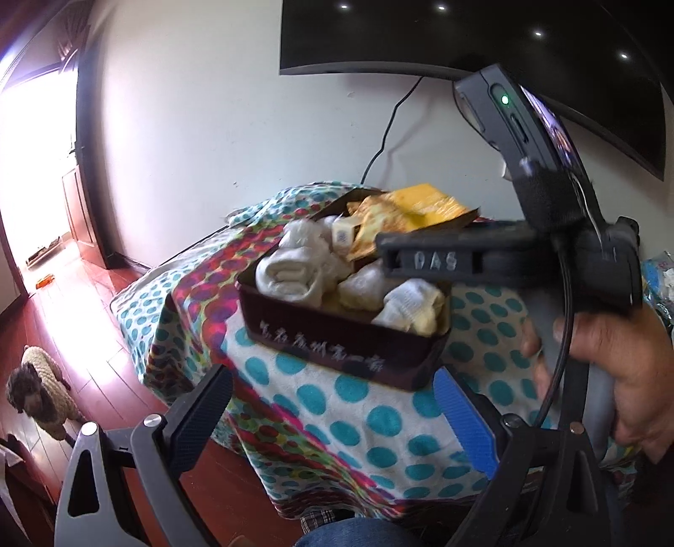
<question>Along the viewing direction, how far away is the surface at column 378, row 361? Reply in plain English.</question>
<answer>The estimated depth of the surface at column 378, row 361 from the camera is 16.3 cm.</answer>
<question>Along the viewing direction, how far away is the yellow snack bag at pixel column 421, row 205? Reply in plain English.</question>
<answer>The estimated depth of the yellow snack bag at pixel column 421, row 205 from the camera is 22.2 cm.</answer>
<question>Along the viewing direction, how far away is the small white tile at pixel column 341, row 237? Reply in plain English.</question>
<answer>The estimated depth of the small white tile at pixel column 341, row 237 from the camera is 24.6 cm.</answer>
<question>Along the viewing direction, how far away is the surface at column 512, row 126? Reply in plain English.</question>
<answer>The estimated depth of the surface at column 512, row 126 from the camera is 6.7 cm.</answer>
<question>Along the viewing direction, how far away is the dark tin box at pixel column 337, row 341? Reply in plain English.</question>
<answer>The estimated depth of the dark tin box at pixel column 337, row 341 from the camera is 16.5 cm.</answer>
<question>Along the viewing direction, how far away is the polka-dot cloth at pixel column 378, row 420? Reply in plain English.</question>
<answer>The estimated depth of the polka-dot cloth at pixel column 378, row 420 from the camera is 15.8 cm.</answer>
